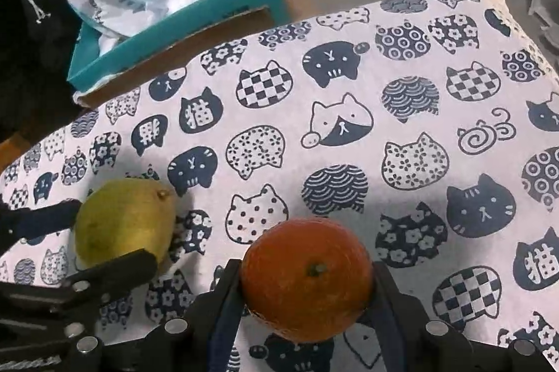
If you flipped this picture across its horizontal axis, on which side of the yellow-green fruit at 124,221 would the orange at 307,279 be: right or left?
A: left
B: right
B
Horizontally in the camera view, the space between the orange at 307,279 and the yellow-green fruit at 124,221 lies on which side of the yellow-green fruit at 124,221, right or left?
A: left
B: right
B
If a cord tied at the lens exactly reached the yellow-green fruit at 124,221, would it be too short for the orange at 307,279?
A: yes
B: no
B
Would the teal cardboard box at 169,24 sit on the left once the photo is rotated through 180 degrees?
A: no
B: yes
A
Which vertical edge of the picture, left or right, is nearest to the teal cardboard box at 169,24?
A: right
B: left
B
